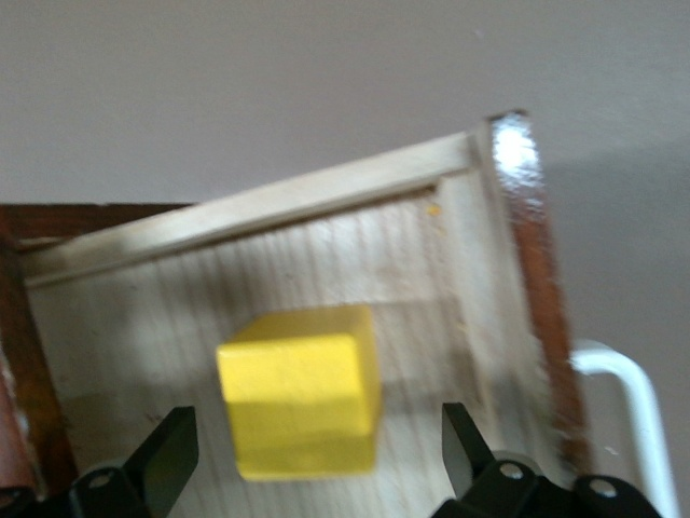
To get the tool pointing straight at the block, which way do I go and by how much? 0.1in to the left; 0.9in up
